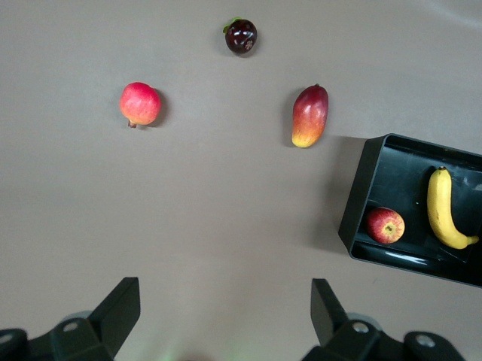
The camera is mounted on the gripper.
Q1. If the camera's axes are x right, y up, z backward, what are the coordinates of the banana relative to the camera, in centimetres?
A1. (40.2, -2.5, -59.4)

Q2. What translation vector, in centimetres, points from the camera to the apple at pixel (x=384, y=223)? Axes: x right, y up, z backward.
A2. (27.9, -7.9, -57.4)

